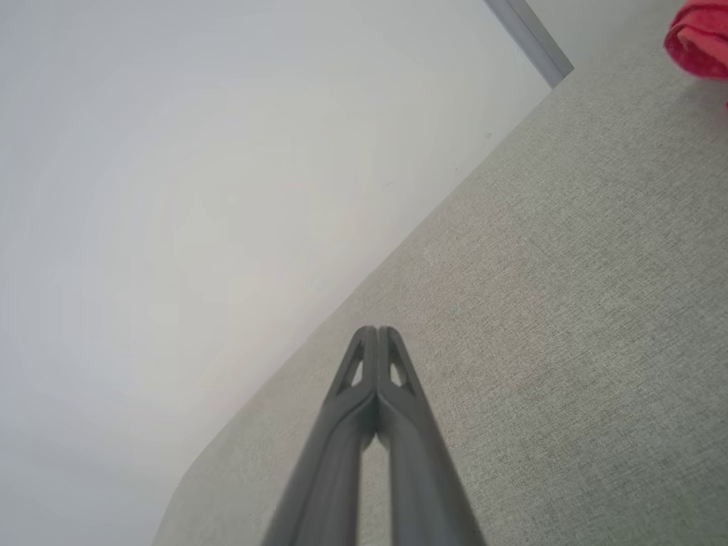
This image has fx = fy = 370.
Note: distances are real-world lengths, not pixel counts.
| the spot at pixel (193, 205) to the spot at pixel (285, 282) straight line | 16.7 centimetres |
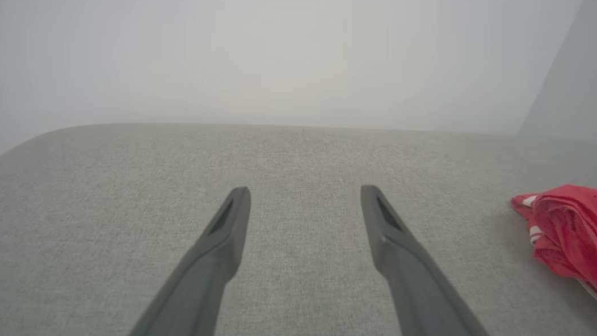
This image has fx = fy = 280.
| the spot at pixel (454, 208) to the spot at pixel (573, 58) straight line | 62.2 centimetres |
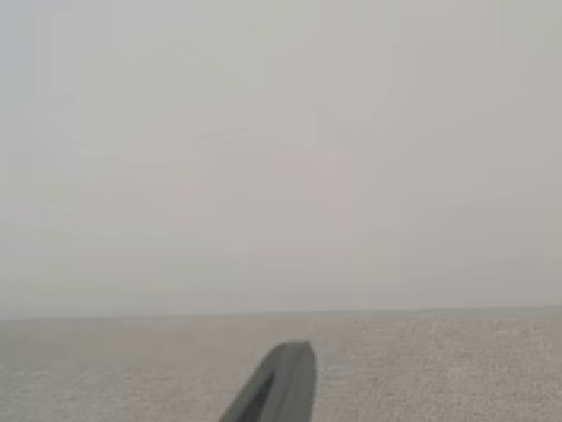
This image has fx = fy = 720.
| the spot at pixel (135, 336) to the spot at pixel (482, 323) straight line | 22.9 centimetres |
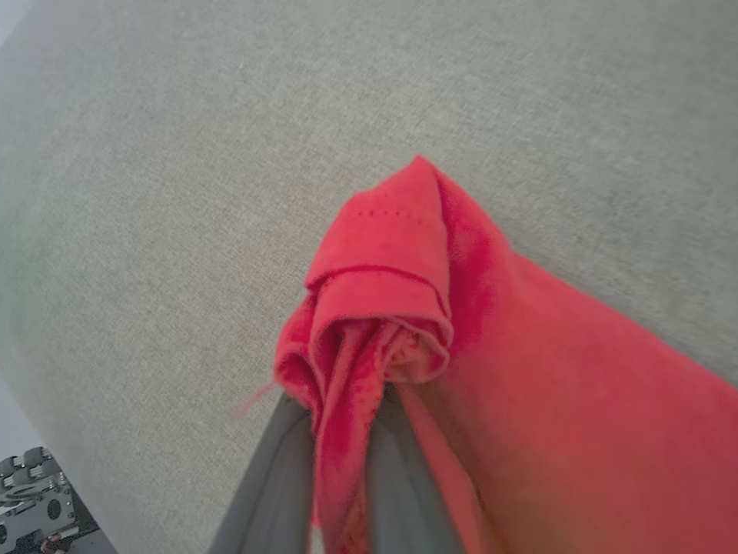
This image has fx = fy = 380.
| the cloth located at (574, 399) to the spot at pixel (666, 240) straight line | 8.1 centimetres |
